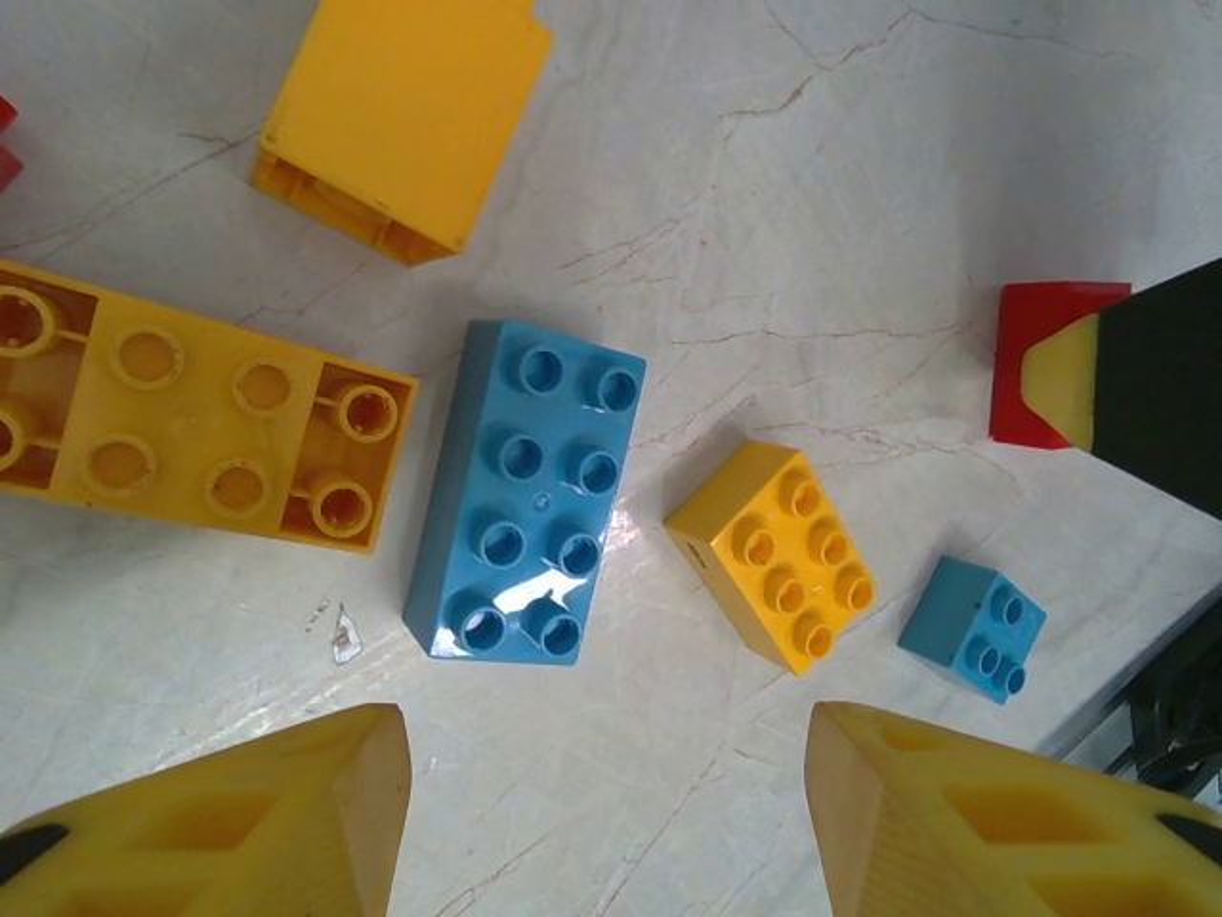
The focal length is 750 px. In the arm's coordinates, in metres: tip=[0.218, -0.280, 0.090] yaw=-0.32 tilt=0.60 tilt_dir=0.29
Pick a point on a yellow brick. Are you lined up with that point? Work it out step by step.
Yellow brick: at (760, 533)
Where the gripper would land if it went straight down: (470, 627)
Error right in the picture ≈ 0.067 m
Error up in the picture ≈ 0.010 m
Picture right, in the arm's axes = (cos(yaw), sin(yaw)) = (cos(-0.32), sin(-0.32)) = (0.949, -0.315)
Picture up, in the arm's axes = (-sin(yaw), cos(yaw)) = (0.315, 0.949)
Move = error right * picture right + error up * picture up = 0.067 * (0.949, -0.315) + 0.010 * (0.315, 0.949) = (0.067, -0.012) m
Target = tip + move = (0.218, -0.280) + (0.067, -0.012) = (0.285, -0.292) m
Length of the move = sqrt(0.067^2 + (-0.012)^2) = 0.068 m
Lined up (within 0.02 m)? 0.068 >= 0.02, so no
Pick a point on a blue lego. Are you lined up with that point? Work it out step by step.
Blue lego: at (545, 400)
Where the gripper would land if it went straight down: (470, 627)
Error right in the picture ≈ 0.016 m
Error up in the picture ≈ 0.040 m
Picture right, in the arm's axes = (cos(yaw), sin(yaw)) = (cos(-0.32), sin(-0.32)) = (0.949, -0.315)
Picture up, in the arm's axes = (-sin(yaw), cos(yaw)) = (0.315, 0.949)
Move = error right * picture right + error up * picture up = 0.016 * (0.949, -0.315) + 0.040 * (0.315, 0.949) = (0.028, 0.033) m
Target = tip + move = (0.218, -0.280) + (0.028, 0.033) = (0.246, -0.247) m
Length of the move = sqrt(0.028^2 + 0.033^2) = 0.043 m
Lined up (within 0.02 m)? 0.043 >= 0.02, so no
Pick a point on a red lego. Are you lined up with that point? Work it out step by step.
Red lego: at (1037, 310)
Where the gripper would land if it went straight down: (470, 627)
Error right in the picture ≈ 0.177 m
Error up in the picture ≈ 0.063 m
Picture right, in the arm's axes = (cos(yaw), sin(yaw)) = (cos(-0.32), sin(-0.32)) = (0.949, -0.315)
Picture up, in the arm's axes = (-sin(yaw), cos(yaw)) = (0.315, 0.949)
Move = error right * picture right + error up * picture up = 0.177 * (0.949, -0.315) + 0.063 * (0.315, 0.949) = (0.188, 0.004) m
Target = tip + move = (0.218, -0.280) + (0.188, 0.004) = (0.406, -0.276) m
Length of the move = sqrt(0.188^2 + 0.004^2) = 0.188 m
Lined up (within 0.02 m)? 0.188 >= 0.02, so no
